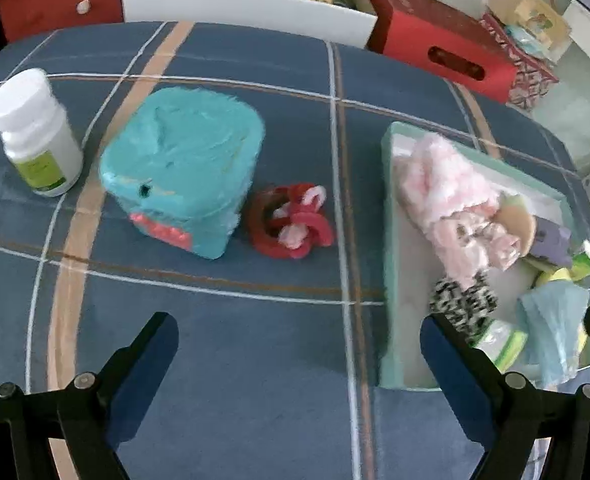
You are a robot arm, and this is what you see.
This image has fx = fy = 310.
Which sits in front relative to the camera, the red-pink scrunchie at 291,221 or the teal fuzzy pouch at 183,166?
The teal fuzzy pouch
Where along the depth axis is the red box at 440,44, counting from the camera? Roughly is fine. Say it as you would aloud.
Forty-five centimetres
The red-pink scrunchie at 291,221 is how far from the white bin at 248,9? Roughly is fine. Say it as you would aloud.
Thirty-seven centimetres
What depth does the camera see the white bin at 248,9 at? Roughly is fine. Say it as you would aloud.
Thirty-seven centimetres
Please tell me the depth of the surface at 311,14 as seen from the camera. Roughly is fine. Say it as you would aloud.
Thirty-eight centimetres
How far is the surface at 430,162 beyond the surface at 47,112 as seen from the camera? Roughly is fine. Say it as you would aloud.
Seven centimetres
